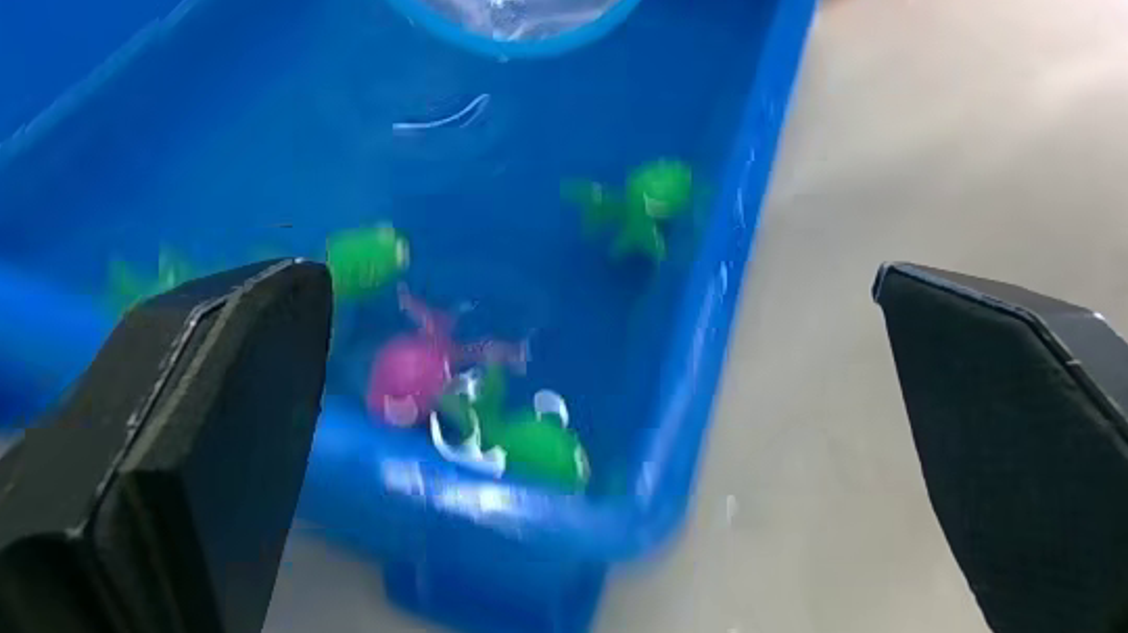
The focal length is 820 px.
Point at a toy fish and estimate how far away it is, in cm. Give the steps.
Pixel: (659, 186)
Opposite edges: (590, 229), (690, 201)
Size in pixels = √((690 − 590)² + (229 − 201)²) = 104 px
True size ≈ 2.9 cm
Depth = focal length × true size / size in pixels = 820 × 2.9 / 104 = 22.9 cm
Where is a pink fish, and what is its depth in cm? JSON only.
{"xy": [418, 360], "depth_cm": 19.4}
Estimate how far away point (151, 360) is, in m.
0.066
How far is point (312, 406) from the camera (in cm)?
9.2
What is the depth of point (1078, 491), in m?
0.066
